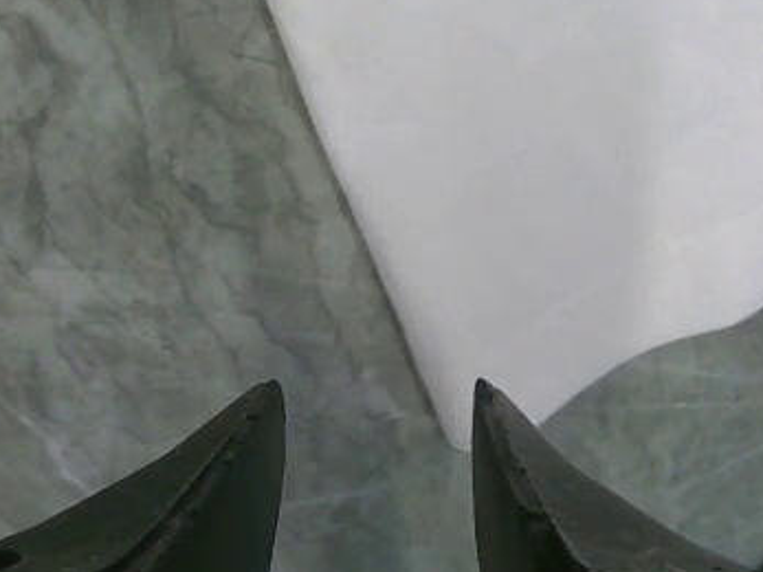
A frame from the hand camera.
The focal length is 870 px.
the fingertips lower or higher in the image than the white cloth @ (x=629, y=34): lower
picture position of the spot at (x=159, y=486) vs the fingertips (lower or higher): lower
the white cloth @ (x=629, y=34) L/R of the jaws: right
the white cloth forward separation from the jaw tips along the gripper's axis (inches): 3.2
